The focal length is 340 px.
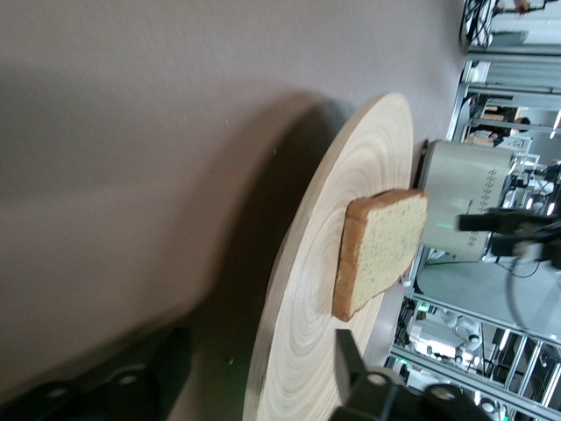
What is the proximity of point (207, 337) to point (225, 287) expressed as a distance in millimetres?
27

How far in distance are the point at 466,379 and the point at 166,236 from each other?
150.2cm

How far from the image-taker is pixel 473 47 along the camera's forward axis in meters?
1.129

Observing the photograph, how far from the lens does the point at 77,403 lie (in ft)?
0.343

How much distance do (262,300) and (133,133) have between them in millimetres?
144

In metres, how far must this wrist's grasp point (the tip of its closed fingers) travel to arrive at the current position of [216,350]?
0.037

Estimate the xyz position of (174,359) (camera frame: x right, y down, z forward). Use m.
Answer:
(-0.044, 0.059, 0.137)

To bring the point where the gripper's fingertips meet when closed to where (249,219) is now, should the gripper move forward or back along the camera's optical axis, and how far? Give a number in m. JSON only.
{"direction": "forward", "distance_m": 0.021}

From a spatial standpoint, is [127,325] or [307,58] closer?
[127,325]

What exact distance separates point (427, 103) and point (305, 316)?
579 millimetres

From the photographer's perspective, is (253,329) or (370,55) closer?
(253,329)

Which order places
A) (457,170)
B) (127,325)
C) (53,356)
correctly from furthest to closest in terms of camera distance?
(457,170), (127,325), (53,356)

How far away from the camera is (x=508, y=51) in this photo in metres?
1.082

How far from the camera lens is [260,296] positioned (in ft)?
0.717

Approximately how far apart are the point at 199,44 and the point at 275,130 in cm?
7.0

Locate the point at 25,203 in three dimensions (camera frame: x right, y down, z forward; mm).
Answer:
(-66, -3, 87)

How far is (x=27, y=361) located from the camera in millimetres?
97

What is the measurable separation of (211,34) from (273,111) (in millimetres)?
58

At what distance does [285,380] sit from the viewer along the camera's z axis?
0.774 feet

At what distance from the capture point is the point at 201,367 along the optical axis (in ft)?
0.585

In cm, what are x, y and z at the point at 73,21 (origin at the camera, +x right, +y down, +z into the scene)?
(-5.4, -4.9, 8.6)

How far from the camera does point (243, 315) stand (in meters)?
0.205

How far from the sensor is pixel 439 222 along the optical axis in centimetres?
76.2

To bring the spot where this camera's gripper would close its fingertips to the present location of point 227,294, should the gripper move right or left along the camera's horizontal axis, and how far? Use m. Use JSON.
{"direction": "left", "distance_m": 0.020}

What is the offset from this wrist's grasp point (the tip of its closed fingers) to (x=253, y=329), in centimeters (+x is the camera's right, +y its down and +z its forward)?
(-0.9, 1.3, 5.8)

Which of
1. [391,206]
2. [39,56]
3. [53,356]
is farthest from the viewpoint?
[391,206]

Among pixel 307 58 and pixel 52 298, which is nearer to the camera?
pixel 52 298
